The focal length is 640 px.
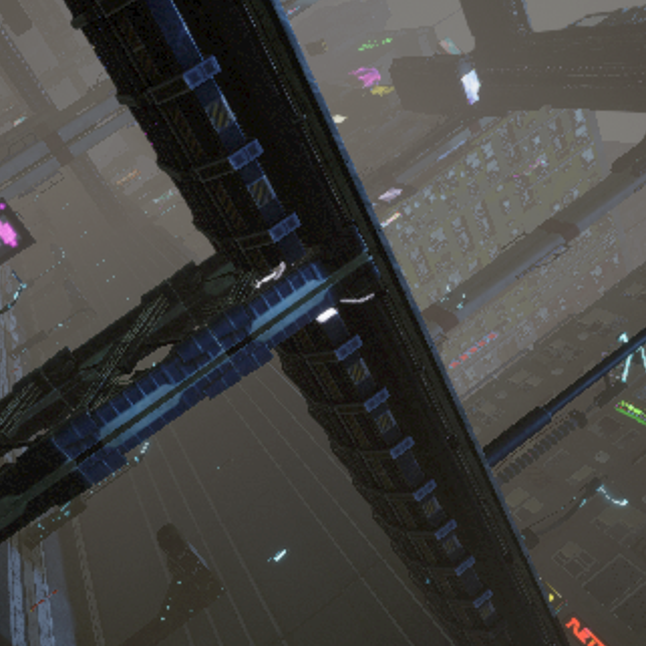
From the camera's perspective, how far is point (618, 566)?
29.3 meters

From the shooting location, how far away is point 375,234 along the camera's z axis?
10.6m

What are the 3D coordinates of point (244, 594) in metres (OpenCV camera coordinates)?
(-2.87, 9.51, 22.68)

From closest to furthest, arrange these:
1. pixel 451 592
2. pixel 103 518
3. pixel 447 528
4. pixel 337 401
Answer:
pixel 337 401 → pixel 447 528 → pixel 451 592 → pixel 103 518

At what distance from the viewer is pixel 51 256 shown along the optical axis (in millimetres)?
66274

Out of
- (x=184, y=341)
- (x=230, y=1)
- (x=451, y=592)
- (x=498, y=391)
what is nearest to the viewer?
(x=230, y=1)

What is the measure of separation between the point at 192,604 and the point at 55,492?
47.4ft

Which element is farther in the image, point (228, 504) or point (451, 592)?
point (228, 504)

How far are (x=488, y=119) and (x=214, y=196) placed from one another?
51.5 meters

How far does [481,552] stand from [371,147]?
221ft

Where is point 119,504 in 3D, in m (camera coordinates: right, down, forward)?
(-9.69, 8.54, 29.58)

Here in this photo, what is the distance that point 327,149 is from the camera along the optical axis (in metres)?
10.1

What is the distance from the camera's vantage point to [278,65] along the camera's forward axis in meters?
9.58

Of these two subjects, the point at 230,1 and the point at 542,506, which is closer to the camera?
the point at 230,1

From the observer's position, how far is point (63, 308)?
5222cm

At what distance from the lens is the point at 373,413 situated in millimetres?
12540

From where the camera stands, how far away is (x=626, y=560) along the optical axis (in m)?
29.3

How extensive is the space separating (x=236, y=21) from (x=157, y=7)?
3.53 ft

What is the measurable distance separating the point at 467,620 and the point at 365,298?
9.66 m

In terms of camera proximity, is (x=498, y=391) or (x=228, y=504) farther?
(x=498, y=391)

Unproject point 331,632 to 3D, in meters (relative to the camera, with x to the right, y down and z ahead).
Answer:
(0.12, 9.67, 20.62)

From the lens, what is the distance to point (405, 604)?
66.3 feet

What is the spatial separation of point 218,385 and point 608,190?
121 feet
